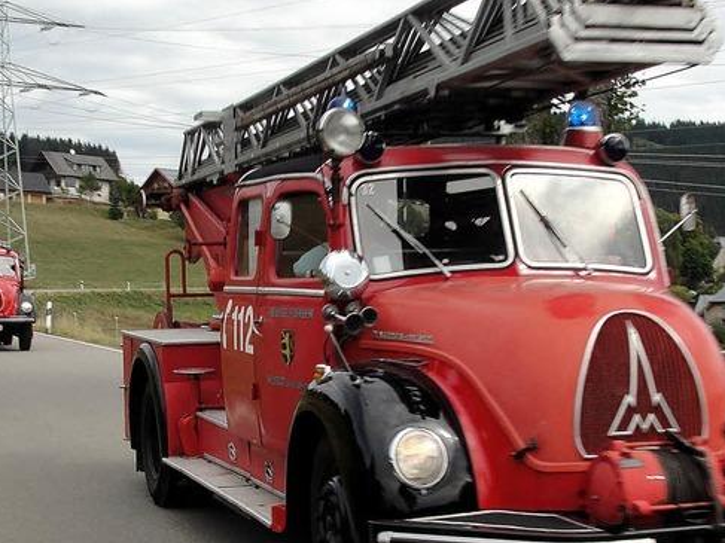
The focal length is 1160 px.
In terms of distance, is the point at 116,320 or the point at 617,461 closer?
the point at 617,461

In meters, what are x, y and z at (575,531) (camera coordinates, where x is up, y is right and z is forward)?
(-1.00, 0.81, 4.40)

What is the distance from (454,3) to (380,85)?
0.74 meters

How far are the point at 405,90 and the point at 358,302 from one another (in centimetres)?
175

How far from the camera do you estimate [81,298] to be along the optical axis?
2298 inches

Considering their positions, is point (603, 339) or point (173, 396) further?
point (173, 396)

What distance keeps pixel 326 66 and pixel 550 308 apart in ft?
13.1

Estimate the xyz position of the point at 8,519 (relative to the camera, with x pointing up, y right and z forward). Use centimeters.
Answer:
(-167, -238, 775)

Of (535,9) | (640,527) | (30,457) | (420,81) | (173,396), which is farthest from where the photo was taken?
(30,457)

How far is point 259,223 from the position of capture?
22.6 feet

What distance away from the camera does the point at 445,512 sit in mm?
4632

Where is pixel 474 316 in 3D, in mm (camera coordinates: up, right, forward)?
(-202, 504, 5217)

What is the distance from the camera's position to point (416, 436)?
475 centimetres

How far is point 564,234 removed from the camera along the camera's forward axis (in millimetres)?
5852

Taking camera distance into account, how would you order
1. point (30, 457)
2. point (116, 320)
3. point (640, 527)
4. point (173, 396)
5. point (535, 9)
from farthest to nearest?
point (116, 320) → point (30, 457) → point (173, 396) → point (535, 9) → point (640, 527)

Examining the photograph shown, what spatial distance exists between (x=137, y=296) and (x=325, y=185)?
57.5 meters

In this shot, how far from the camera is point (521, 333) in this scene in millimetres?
4996

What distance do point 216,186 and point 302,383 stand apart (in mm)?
4681

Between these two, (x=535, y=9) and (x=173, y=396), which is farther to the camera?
(x=173, y=396)

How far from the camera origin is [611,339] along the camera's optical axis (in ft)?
16.1

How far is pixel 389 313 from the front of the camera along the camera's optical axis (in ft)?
18.3

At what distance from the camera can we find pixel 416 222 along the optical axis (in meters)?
5.97

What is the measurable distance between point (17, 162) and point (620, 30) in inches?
1509
